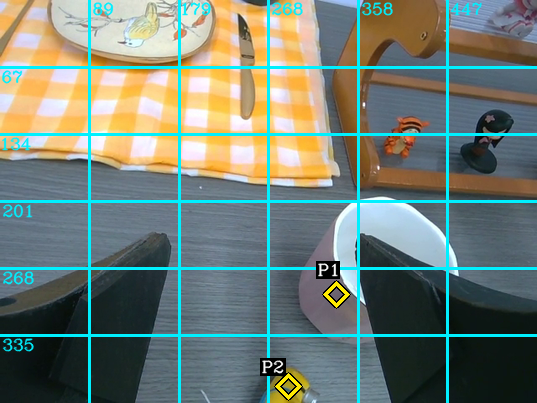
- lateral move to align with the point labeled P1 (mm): 43 to the right
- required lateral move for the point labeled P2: right
